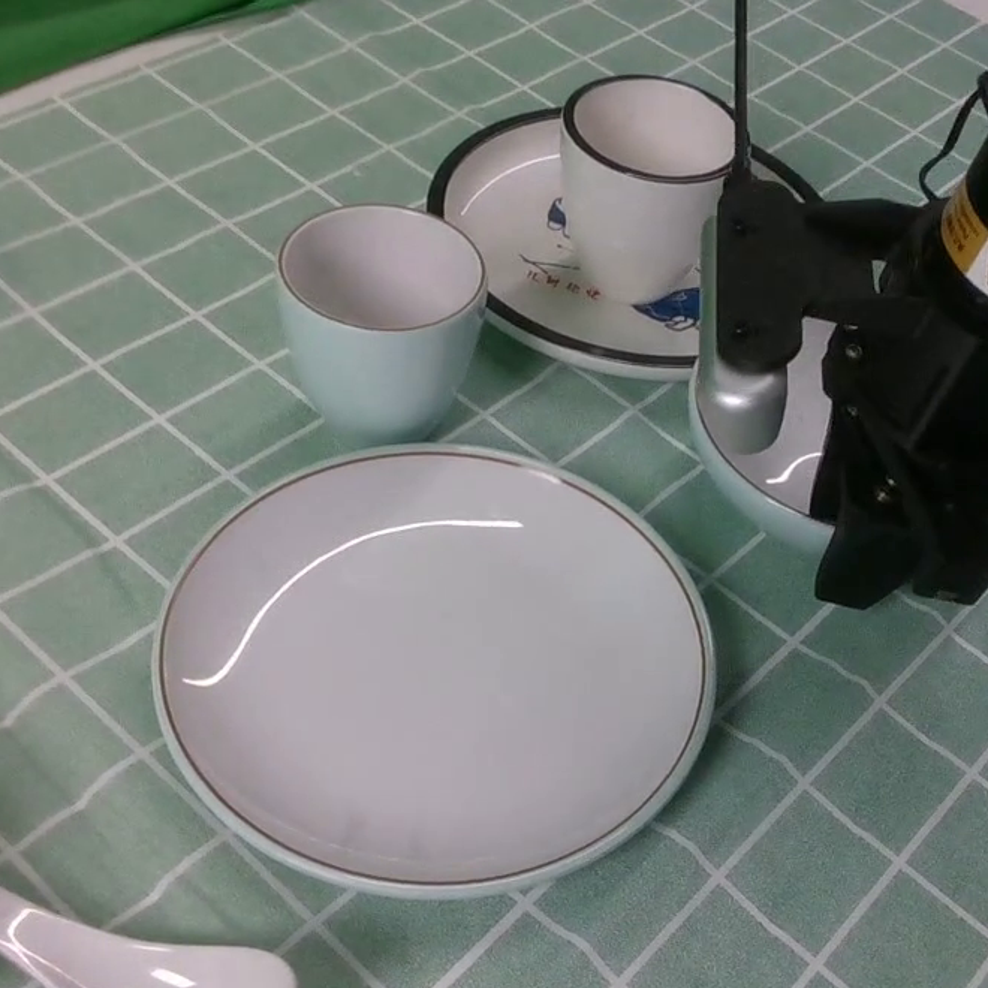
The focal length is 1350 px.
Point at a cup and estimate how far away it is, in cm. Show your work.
Pixel: (647, 147)
Opposite edges: (647, 75), (647, 301)
Span in the image = 301 - 75 = 226 px
Physical span ≈ 9.3 cm
Distance = focal length * physical span / span in the image = 1350 * 9.3 / 226 = 55.6 cm
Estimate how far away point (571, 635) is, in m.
0.471
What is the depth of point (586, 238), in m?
0.573
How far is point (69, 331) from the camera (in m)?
0.540
